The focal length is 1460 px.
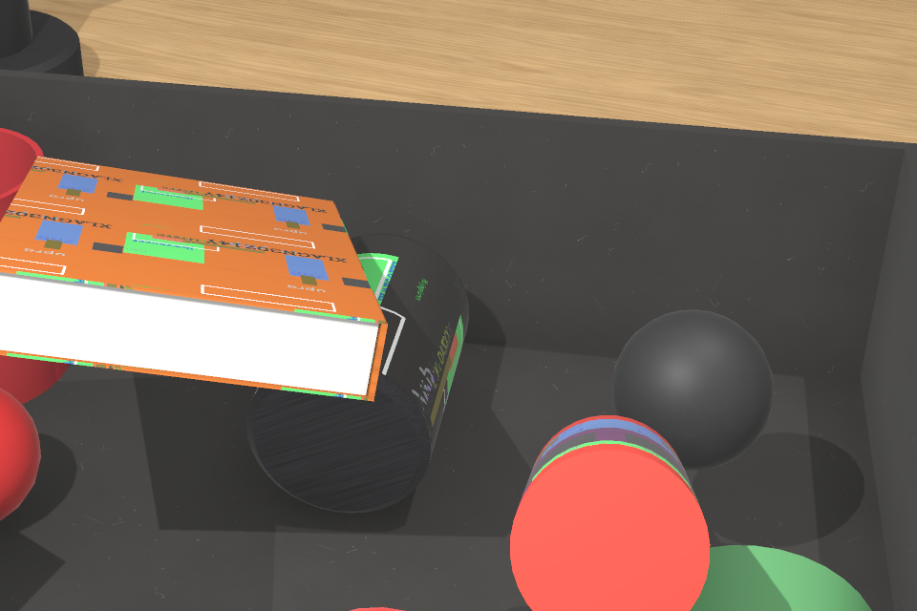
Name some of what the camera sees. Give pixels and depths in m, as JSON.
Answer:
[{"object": "ball", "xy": [695, 386], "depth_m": 0.490}, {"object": "bottle", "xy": [609, 523], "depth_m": 0.376}]

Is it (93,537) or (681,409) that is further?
(93,537)

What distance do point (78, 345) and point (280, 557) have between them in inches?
6.12

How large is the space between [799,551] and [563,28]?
23.08 inches

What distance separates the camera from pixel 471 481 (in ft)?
2.01

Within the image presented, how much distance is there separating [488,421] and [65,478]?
0.599 feet

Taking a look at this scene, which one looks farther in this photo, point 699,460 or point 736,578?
point 699,460

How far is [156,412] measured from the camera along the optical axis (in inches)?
25.54

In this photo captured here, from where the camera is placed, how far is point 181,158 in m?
0.68

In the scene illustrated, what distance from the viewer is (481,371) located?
2.237 ft

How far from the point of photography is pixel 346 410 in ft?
1.84

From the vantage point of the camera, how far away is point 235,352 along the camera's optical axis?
457 millimetres

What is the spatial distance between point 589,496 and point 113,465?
0.984 ft

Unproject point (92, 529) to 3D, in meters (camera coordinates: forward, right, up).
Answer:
(0.581, -0.146, -0.089)

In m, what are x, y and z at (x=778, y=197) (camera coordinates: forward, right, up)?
(0.645, 0.141, 0.048)

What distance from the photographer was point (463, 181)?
665 millimetres

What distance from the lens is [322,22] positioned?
1.08 metres
